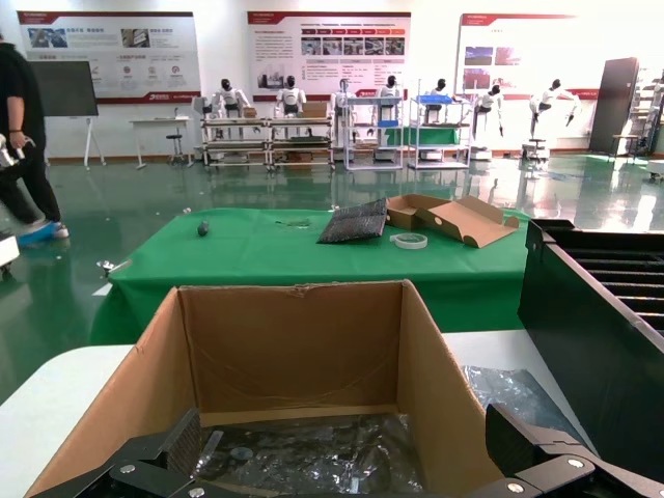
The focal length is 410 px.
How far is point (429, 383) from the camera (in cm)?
34.4
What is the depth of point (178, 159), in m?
7.605
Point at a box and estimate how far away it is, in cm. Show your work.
Position in the image: (469, 220)
Edges: (388, 200), (513, 231)
Size in the image = sqrt((513 - 388)**2 + (231 - 200)**2) = 129 px
True size ~ 41.4 cm
Distance = focal length * true size / size in the image = 410 * 41.4 / 129 = 131.6 cm
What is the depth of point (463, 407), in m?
0.268
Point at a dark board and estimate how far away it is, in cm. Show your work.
Position in the image: (65, 82)
Edges: (64, 62), (65, 116)
Size in the image = sqrt((65 - 64)**2 + (116 - 62)**2) = 54 px
True size ~ 80.5 cm
Distance = focal length * true size / size in the image = 410 * 80.5 / 54 = 611.2 cm
